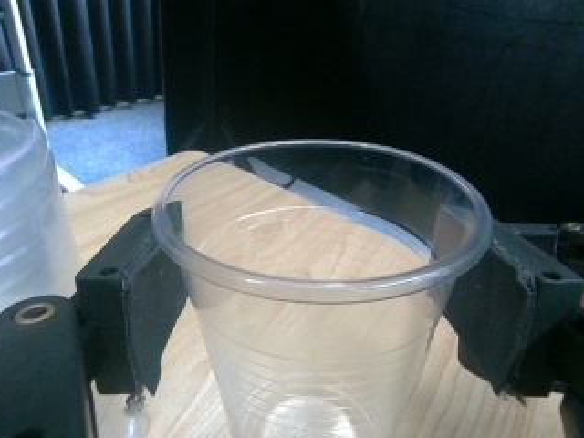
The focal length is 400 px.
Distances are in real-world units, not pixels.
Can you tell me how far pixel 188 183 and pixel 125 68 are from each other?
8.136 feet

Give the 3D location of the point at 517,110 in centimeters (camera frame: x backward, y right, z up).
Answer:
(-97.7, 54.1, 26.2)

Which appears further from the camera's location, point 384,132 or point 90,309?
point 384,132

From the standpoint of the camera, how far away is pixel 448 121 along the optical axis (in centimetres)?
107.8

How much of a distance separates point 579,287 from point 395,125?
115.8 cm

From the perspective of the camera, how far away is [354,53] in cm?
116.7

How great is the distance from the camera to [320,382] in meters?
0.077

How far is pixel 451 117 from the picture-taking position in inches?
42.15

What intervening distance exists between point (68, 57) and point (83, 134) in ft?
1.345

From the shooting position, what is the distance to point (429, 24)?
3.366 feet

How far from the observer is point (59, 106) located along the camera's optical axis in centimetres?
201.9

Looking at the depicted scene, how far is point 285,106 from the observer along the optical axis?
54.26 inches

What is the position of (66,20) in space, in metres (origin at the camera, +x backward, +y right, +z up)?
(-1.866, -1.101, 0.967)

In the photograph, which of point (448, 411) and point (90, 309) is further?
point (448, 411)

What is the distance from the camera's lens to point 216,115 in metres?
1.398

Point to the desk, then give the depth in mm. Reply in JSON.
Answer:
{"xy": [126, 199], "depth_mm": 400}

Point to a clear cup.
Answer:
(320, 281)

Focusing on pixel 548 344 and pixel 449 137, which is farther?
pixel 449 137

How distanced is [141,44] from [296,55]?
1.412 meters
